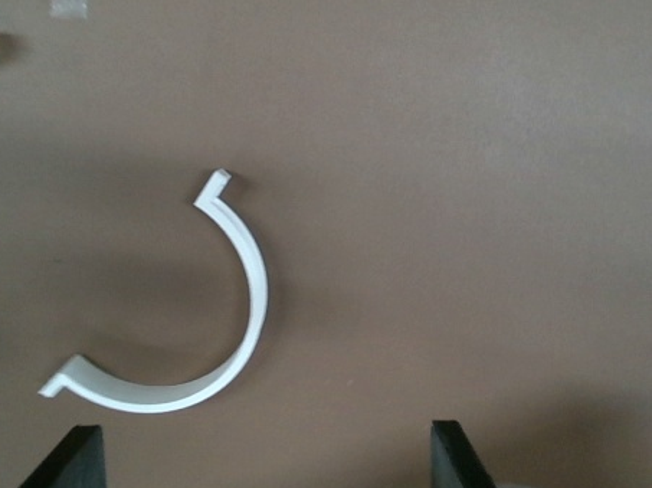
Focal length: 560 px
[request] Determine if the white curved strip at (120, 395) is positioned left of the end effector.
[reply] yes
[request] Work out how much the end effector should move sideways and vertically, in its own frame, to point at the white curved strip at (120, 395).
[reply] left by 115 millimeters; down by 71 millimeters
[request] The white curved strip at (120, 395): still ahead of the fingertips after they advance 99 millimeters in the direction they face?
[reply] yes
